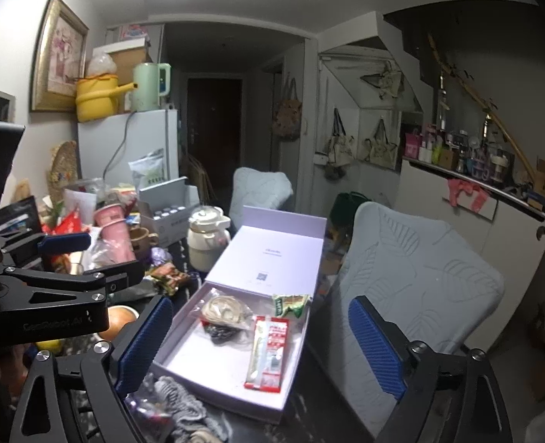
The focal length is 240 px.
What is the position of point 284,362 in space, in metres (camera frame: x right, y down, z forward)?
(0.023, 0.239, 0.352)

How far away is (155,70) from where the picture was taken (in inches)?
33.17

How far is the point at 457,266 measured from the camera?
38.8 cm

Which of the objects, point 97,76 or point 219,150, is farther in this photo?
point 219,150

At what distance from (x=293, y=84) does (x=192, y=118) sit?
6.700 ft

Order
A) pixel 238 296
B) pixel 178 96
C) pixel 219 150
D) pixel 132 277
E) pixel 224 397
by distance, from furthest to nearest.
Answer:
pixel 219 150 > pixel 178 96 > pixel 238 296 > pixel 224 397 > pixel 132 277

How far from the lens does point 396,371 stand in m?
0.064

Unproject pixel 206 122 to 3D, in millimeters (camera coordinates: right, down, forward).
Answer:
(-1056, -1625, 3533)

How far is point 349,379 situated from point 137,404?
0.497 meters

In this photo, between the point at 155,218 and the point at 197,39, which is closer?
the point at 155,218

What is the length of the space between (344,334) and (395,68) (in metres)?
2.613

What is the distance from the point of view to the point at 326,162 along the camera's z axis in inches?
80.15

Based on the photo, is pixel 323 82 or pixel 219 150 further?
pixel 219 150

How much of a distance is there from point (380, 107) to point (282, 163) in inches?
48.74

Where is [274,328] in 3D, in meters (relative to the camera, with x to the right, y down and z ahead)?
(0.004, 0.184, 0.379)

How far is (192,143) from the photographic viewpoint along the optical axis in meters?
3.578

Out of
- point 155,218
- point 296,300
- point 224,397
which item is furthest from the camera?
point 155,218

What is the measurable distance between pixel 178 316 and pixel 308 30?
2.175 metres

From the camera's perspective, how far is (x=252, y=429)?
9.26 inches

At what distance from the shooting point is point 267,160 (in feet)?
10.747

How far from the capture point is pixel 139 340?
73mm

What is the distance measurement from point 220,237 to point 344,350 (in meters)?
0.437

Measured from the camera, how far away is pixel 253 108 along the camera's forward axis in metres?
3.415
